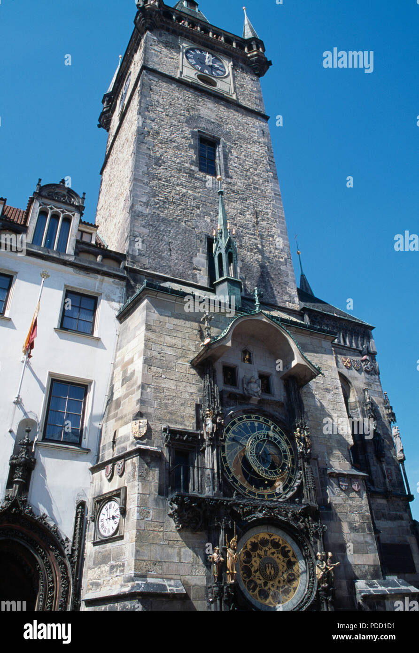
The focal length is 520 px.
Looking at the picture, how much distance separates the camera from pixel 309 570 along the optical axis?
1181cm

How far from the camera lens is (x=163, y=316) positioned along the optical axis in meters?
14.0

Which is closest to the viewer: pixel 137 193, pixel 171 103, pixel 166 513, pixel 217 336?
pixel 166 513

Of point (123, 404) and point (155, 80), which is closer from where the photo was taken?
point (123, 404)

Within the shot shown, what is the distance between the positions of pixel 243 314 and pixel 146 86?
1305 centimetres

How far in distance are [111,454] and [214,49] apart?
21.9 meters

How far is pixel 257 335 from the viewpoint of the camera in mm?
14938

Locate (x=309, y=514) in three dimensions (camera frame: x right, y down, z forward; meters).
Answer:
(2.40, 4.52, 12.45)

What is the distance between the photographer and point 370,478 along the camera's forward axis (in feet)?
57.3

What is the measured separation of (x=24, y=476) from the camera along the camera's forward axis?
1170 centimetres

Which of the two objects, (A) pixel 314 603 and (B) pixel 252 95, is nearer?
(A) pixel 314 603

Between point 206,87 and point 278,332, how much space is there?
14463 mm

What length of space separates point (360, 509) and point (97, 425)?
7.17m

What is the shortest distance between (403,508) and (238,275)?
31.4 feet

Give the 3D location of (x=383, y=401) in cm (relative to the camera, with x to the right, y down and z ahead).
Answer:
(651, 283, 1942)

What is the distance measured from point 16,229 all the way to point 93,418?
6.24 m

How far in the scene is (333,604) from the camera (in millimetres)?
11672

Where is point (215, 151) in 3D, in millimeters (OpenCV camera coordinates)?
(252, -7502, 22188)

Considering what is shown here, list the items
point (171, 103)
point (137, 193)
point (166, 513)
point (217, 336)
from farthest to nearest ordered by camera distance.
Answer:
1. point (171, 103)
2. point (137, 193)
3. point (217, 336)
4. point (166, 513)

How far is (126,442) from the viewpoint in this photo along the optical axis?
1208cm

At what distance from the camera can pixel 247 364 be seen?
570 inches

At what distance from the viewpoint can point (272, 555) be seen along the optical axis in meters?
11.8

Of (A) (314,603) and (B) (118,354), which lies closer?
(A) (314,603)
